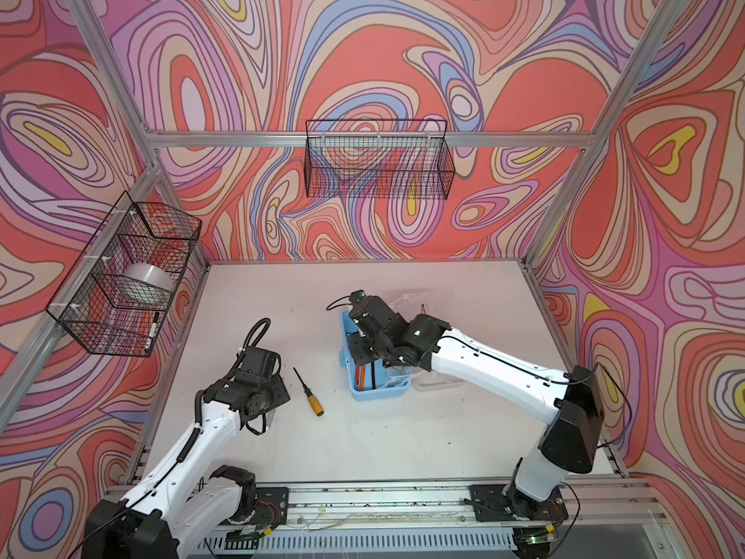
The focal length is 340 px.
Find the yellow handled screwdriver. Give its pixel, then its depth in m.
(316, 407), 0.881 m
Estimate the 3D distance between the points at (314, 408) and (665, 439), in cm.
78.1
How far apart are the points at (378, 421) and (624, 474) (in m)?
0.614
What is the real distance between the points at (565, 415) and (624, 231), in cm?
65.5
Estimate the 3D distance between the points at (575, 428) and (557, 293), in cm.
82.4
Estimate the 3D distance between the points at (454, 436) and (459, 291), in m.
0.488
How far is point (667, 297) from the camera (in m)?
0.724
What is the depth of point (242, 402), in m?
0.568
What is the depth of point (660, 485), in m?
0.740
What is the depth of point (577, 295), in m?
1.015
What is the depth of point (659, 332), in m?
0.742
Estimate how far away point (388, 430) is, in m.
0.856
